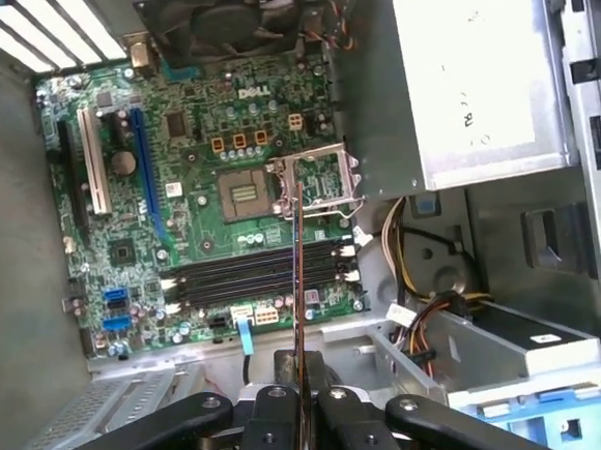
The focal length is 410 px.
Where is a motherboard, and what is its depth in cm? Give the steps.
Position in the image: (178, 166)
Endpoints: (59, 218), (357, 179)
Apparent size = sqrt((357 - 59)^2 + (218 - 179)^2) = 301 px
True size: about 25.1 cm
Distance from the camera = focal length * true size / apparent size = 410 * 25.1 / 301 = 34.2 cm
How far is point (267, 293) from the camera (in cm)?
34.7
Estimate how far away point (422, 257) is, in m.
0.365
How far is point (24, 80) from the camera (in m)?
0.336
